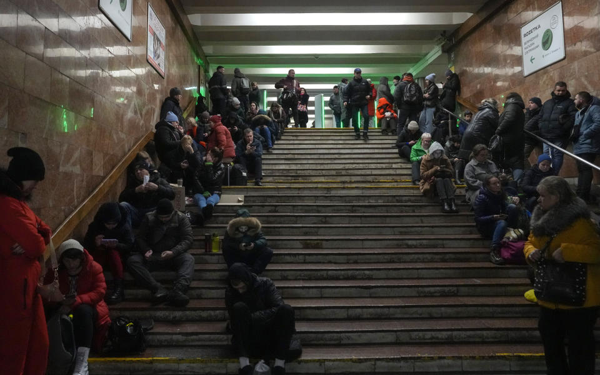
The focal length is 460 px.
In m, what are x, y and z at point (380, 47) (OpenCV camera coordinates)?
(2.77, -4.81, 15.64)

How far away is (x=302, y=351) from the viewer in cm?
440

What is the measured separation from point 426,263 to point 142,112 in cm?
536

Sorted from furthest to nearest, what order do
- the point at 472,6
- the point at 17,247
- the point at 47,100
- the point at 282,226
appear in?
the point at 472,6 > the point at 282,226 > the point at 47,100 > the point at 17,247

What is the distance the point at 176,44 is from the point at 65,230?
7.26 metres

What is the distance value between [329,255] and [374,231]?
42.2 inches

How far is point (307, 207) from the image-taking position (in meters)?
7.50

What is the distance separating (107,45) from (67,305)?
3.93 m

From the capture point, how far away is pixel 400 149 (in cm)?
1024

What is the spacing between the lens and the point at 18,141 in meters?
4.17

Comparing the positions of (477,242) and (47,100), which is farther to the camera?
(477,242)

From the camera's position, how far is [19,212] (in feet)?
9.06

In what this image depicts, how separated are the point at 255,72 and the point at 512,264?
14.5 m

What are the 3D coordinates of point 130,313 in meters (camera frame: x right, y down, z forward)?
(-1.82, 1.35, 4.88)

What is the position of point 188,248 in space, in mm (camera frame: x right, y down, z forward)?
(-1397, 763, 5715)

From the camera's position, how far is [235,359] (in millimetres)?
4156

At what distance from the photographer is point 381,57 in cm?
1669

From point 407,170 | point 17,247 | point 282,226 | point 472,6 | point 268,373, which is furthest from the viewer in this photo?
point 472,6

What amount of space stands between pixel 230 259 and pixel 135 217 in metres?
1.69

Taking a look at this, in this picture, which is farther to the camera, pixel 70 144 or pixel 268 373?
pixel 70 144

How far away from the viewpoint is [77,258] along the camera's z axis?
4137 millimetres

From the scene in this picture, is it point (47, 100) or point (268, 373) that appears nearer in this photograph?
point (268, 373)

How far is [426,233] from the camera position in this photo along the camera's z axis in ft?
22.4
